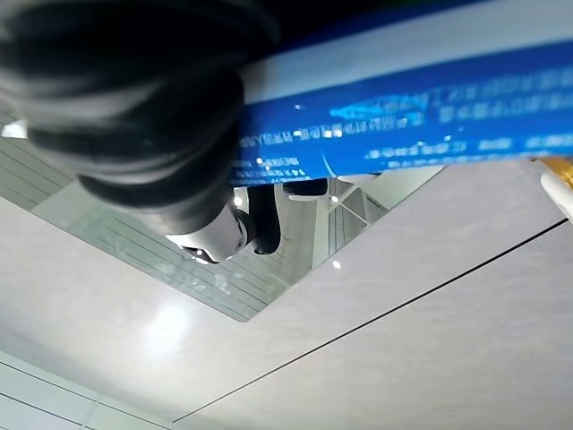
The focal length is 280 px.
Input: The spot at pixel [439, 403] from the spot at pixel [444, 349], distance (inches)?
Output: ~10.0 inches.
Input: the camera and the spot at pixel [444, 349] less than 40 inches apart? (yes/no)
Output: Yes.
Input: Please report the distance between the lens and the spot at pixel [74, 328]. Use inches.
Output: ~31.2 inches.
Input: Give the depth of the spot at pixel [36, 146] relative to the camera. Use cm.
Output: ~6.6 centimeters.
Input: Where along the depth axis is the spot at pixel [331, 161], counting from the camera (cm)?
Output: ~8.0 centimeters.
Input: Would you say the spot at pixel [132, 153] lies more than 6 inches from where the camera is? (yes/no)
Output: No.
